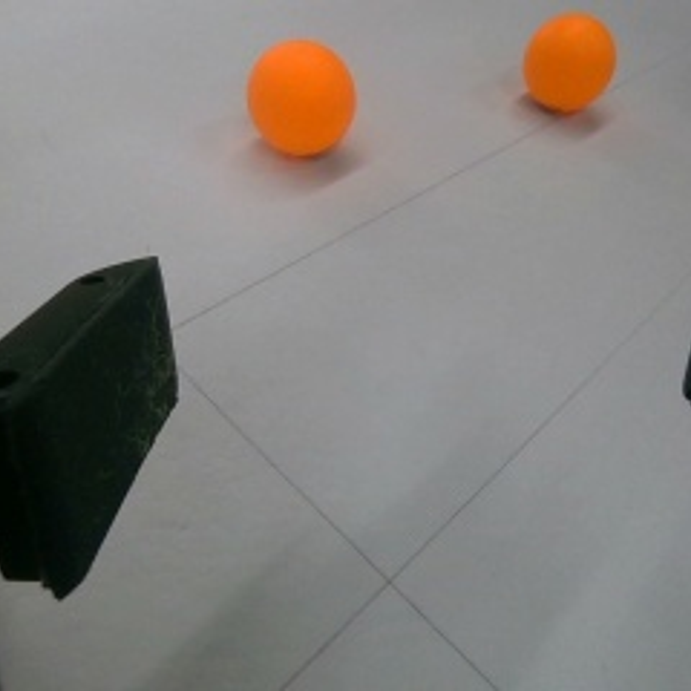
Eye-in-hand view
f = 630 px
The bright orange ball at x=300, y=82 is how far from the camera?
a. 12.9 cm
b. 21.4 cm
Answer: b
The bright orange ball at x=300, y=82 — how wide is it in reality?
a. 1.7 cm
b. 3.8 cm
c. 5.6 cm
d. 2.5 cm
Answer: b
